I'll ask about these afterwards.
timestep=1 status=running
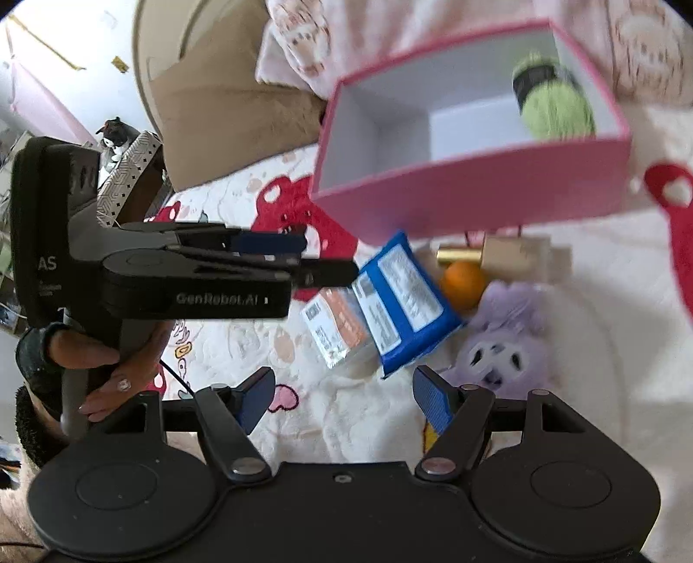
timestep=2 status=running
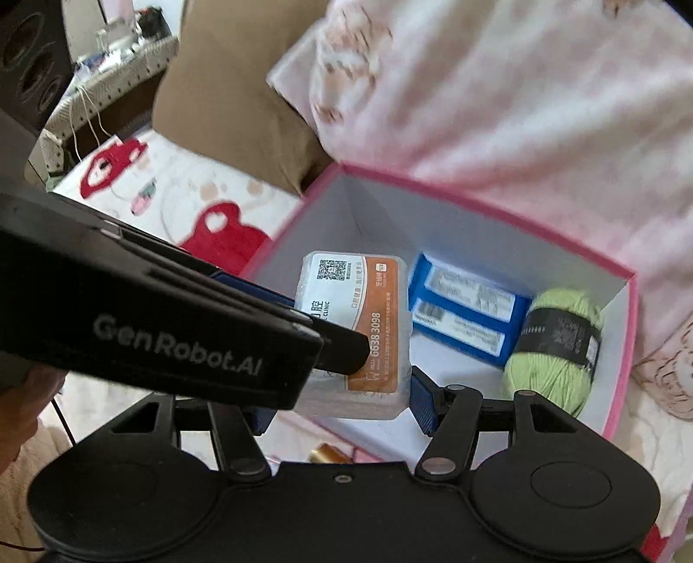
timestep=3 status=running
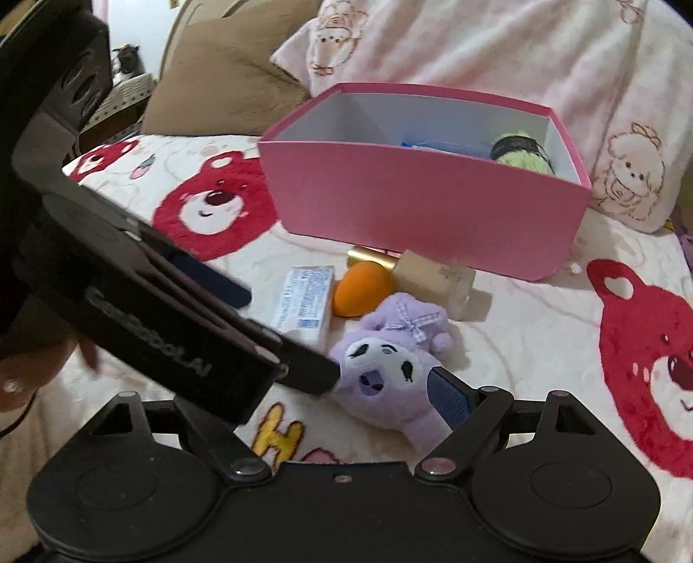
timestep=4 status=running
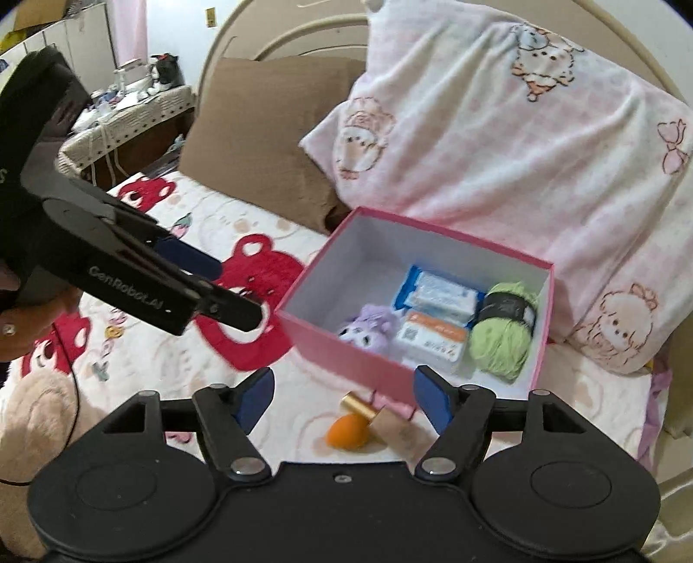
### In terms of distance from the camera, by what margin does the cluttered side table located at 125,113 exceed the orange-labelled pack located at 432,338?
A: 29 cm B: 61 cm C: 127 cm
B

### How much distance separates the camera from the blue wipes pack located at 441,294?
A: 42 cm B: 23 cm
A

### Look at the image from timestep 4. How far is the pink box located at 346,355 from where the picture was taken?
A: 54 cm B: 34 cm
B

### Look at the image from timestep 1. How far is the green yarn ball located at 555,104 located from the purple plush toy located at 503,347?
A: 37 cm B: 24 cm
B

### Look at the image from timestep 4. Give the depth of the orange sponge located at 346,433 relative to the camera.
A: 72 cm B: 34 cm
B

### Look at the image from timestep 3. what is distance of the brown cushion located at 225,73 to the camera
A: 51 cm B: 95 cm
A

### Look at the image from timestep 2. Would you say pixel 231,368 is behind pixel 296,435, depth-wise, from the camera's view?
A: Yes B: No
B

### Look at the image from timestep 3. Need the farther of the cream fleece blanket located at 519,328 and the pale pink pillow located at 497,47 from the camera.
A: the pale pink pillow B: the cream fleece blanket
A

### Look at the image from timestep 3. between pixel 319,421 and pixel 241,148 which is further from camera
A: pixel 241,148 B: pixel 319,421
A

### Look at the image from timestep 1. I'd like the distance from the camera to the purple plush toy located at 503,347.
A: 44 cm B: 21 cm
B

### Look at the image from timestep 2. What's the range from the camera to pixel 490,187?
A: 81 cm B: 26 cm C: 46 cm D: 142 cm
B

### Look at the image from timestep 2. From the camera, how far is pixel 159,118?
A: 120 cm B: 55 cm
B

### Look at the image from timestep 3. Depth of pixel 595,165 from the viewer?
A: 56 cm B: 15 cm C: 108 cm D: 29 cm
D

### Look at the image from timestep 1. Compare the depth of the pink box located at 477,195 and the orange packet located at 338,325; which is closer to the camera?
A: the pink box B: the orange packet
A

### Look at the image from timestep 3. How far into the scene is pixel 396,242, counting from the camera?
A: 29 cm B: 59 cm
A

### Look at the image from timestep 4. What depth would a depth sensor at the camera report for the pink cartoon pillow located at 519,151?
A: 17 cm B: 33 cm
B

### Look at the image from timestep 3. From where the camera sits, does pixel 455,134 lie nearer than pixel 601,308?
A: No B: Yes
A

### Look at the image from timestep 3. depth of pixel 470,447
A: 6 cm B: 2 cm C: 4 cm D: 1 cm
A

